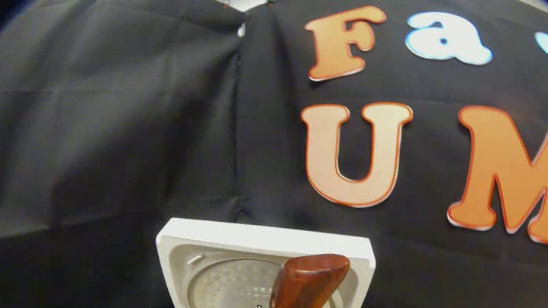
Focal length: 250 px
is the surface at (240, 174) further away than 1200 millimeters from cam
No

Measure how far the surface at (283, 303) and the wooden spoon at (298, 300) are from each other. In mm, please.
Straight line: 7 millimeters.

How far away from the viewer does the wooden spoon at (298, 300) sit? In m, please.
The wooden spoon at (298, 300) sits about 0.074 meters away.

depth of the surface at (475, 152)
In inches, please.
Depth: 16.7 inches.

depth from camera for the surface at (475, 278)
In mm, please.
Its depth is about 361 millimeters.

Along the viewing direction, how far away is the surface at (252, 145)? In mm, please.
Somewhere near 885 millimeters.

